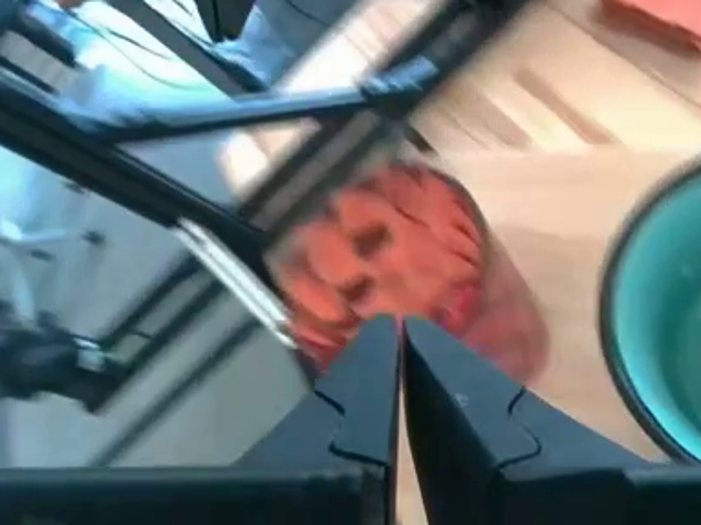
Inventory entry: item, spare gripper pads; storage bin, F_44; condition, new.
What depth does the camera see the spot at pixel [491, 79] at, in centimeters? 55.9 centimetres
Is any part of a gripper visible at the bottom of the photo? Yes, it is.
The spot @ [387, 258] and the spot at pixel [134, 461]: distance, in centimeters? 180.4 centimetres
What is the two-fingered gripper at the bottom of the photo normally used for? It is normally used for grasping and holding objects.
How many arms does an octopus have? An octopus has eight arms.
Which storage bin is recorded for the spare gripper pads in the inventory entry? The recorded storage bin is F_44.
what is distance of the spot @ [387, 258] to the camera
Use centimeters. 24.2 centimetres
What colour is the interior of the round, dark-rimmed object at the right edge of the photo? Teal.
